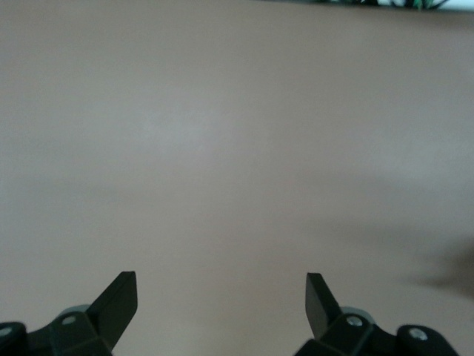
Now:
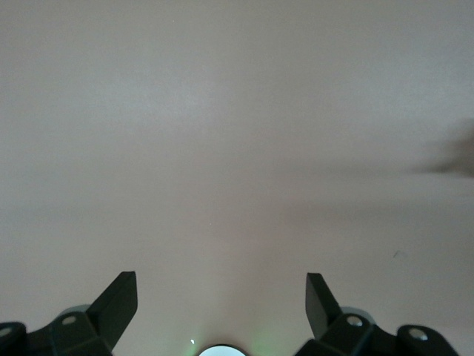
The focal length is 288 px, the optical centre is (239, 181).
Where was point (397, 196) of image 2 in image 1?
[386, 302]
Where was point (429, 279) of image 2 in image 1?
out of view
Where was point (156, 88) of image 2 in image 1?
[153, 160]
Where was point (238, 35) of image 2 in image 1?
[239, 120]
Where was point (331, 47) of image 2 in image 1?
[331, 143]
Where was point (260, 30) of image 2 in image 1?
[261, 119]
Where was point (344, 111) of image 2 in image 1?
[338, 208]
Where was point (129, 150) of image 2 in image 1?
[120, 214]
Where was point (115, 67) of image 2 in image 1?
[117, 134]
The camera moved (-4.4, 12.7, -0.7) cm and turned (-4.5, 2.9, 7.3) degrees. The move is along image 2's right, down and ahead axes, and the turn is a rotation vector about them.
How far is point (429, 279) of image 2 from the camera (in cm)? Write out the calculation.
In image 1: out of view, so can't triangulate
Depth by eye ≈ 63.5 cm
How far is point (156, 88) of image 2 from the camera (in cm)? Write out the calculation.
In image 1: (153, 160)
Lens distortion: small
Corrected for the turn = (153, 160) rotated by (4.5, -2.9, -7.3) degrees = (133, 149)
Parallax in y = 149 − 88 = 61 px
Pixels from centre = 149 − 181 = -32 px
Depth = (focal length × move down − pixels from centre × move ahead) ÷ parallax = (288 × 12.7 − (-32) × (-0.7)) ÷ 61 = (3657.6 − 22.4) ÷ 61 = 3635.2 ÷ 61 = 59.6 cm
